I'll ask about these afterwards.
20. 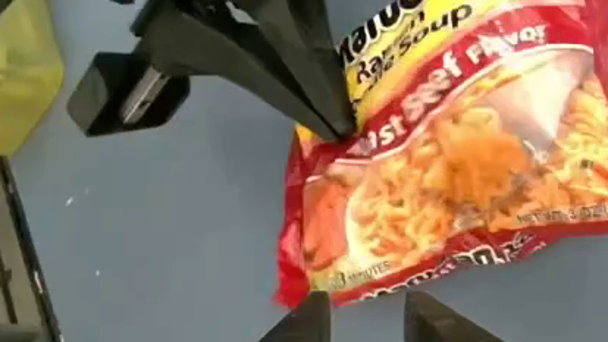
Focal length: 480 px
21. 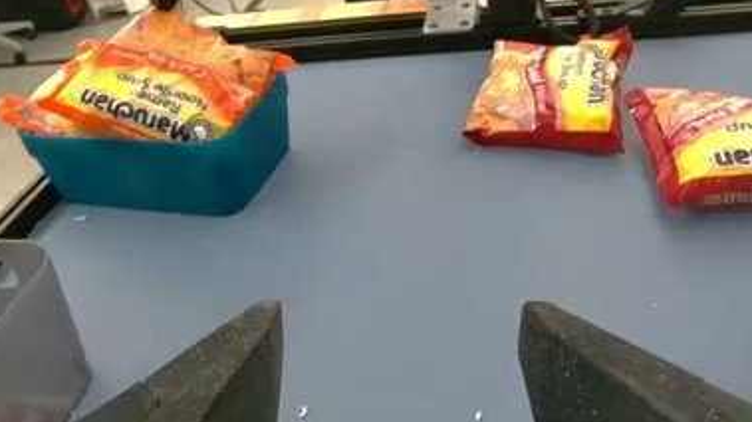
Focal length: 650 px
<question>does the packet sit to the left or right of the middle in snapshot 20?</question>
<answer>right</answer>
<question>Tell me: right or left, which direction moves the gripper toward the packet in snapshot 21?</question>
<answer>right</answer>
